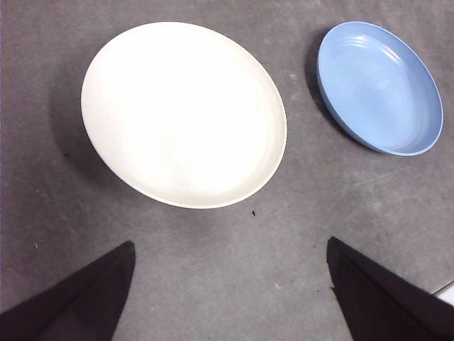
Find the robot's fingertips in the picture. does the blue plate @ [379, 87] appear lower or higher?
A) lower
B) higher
B) higher
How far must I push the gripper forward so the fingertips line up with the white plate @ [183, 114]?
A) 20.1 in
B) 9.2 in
B) 9.2 in
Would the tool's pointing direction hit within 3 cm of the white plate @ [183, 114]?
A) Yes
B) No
B) No
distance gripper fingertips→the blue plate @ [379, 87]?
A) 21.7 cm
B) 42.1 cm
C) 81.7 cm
B) 42.1 cm
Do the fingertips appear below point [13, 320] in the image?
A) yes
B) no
B) no
